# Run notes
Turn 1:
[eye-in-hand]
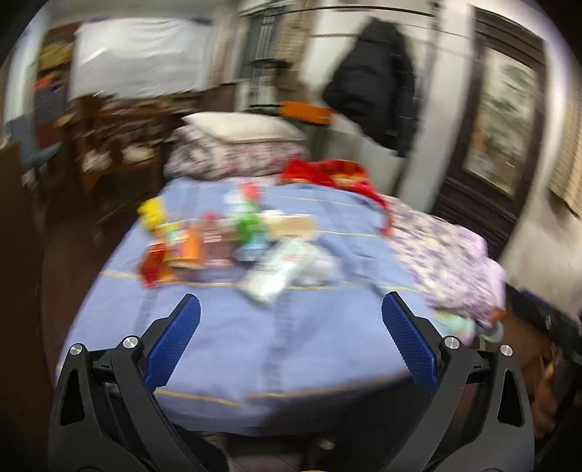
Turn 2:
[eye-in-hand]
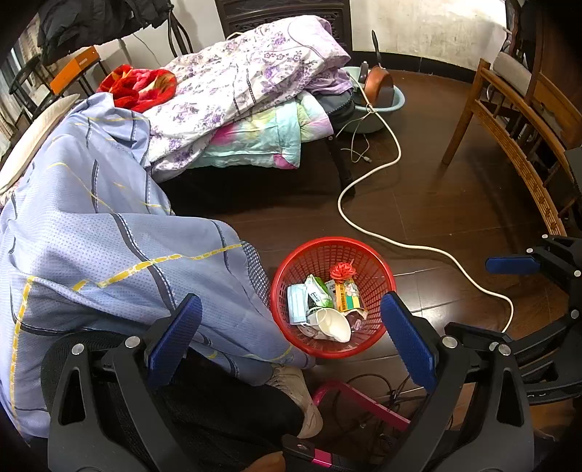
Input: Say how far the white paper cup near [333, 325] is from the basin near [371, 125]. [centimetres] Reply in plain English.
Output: About 66 cm.
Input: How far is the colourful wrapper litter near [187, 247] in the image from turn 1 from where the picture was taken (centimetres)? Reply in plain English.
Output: Its depth is about 26 cm.
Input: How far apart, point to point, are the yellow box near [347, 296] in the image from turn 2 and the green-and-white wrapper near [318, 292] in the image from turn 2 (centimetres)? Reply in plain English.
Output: Estimated: 7 cm.
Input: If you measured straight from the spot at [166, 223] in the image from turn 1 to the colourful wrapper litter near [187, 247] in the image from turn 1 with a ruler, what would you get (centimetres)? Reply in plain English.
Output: Roughly 10 cm in a straight line.
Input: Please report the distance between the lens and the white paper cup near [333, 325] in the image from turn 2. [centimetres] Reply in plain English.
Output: 36 cm from the camera.
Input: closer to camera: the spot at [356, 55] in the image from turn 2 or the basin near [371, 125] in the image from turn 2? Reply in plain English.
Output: The basin near [371, 125] in the image from turn 2 is closest.
